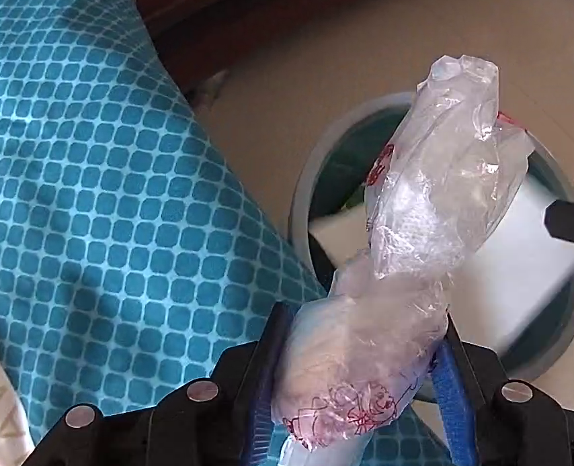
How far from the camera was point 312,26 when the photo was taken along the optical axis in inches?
34.12

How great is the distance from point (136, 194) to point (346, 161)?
174mm

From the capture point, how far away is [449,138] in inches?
4.11

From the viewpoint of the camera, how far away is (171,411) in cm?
7.0

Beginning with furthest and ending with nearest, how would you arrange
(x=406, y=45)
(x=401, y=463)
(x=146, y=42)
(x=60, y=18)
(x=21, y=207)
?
1. (x=406, y=45)
2. (x=146, y=42)
3. (x=60, y=18)
4. (x=21, y=207)
5. (x=401, y=463)

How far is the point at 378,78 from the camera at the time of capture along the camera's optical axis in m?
0.83

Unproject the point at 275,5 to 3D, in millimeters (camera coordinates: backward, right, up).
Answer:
(-609, -30, 372)

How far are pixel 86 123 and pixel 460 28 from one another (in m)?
1.02

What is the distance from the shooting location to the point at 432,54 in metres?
0.87

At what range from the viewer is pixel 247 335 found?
162 millimetres

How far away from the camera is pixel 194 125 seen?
201 mm

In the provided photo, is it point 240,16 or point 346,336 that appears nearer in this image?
point 346,336

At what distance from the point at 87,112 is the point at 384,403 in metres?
0.19

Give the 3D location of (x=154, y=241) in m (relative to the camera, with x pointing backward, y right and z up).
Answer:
(-0.178, -0.060, -0.004)

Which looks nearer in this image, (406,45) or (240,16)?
(240,16)

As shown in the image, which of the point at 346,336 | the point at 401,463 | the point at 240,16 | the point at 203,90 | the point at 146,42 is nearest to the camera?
the point at 346,336

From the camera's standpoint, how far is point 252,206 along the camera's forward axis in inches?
7.70

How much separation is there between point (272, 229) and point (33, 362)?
13.3cm

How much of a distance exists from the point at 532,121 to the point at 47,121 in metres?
0.97

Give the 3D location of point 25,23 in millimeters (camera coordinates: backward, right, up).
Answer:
(-201, -175, 128)

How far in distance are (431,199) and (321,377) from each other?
0.05 metres

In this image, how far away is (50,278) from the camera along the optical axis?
174 mm

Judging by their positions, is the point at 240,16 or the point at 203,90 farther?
the point at 203,90
